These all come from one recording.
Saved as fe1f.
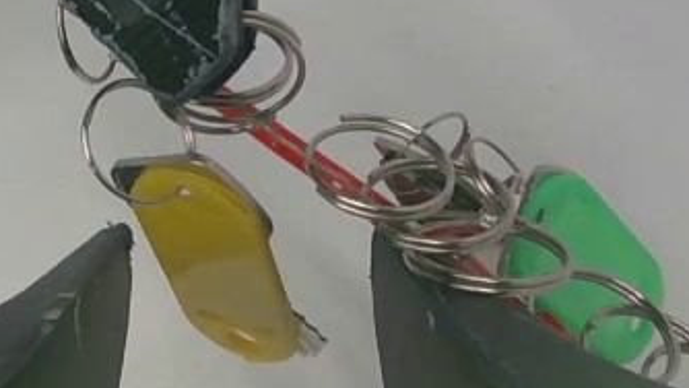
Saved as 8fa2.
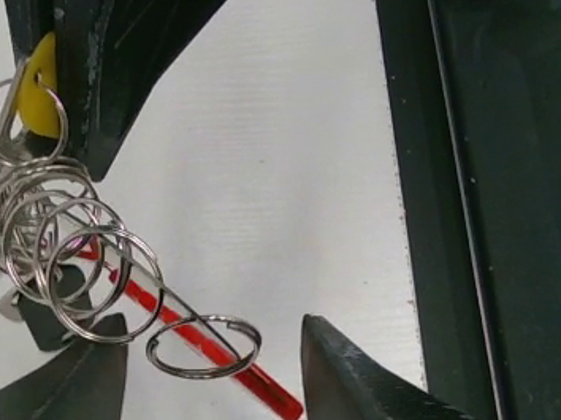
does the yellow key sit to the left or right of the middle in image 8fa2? Left.
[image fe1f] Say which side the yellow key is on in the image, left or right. Left.
